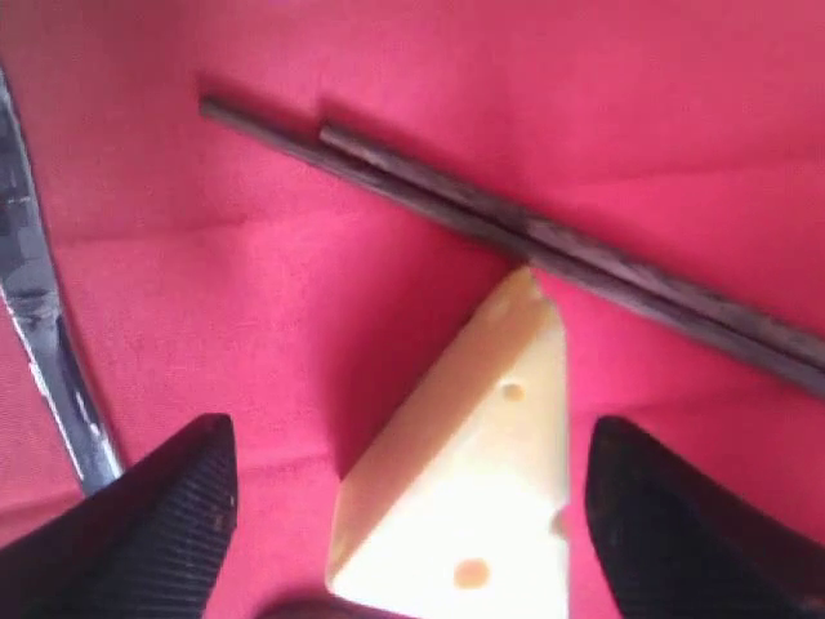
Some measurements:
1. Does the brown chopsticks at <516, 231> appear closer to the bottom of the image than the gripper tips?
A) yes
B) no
B
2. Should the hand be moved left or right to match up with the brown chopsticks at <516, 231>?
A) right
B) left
A
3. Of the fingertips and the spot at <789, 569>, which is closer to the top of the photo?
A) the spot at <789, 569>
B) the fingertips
B
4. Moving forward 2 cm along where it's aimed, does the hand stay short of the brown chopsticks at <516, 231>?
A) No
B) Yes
B
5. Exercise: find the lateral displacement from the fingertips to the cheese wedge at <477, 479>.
1.1 cm to the right
